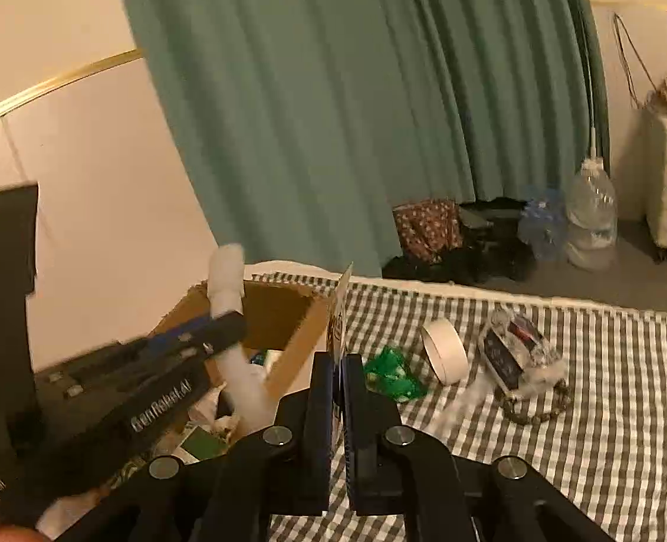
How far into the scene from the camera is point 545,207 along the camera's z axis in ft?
4.678

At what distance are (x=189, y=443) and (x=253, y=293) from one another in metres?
0.215

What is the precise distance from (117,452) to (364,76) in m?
1.470

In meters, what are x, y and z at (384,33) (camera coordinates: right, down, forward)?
(0.228, -1.059, 1.367)

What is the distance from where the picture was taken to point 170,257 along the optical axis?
0.726 metres

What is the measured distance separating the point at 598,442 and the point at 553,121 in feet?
5.925

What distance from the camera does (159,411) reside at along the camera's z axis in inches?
4.22

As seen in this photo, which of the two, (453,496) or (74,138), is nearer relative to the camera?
(453,496)

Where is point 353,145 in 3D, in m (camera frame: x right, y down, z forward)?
(0.072, -0.455, 1.264)

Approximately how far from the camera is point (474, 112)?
1.769 meters

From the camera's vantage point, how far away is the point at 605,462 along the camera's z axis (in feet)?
0.835

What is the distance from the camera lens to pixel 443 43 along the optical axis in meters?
1.627

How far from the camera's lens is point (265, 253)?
3.380ft

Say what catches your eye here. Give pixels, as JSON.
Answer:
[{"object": "flat card", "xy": [340, 313]}]

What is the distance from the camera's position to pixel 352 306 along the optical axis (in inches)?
22.96

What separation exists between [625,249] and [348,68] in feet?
4.802

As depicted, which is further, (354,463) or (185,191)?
(185,191)
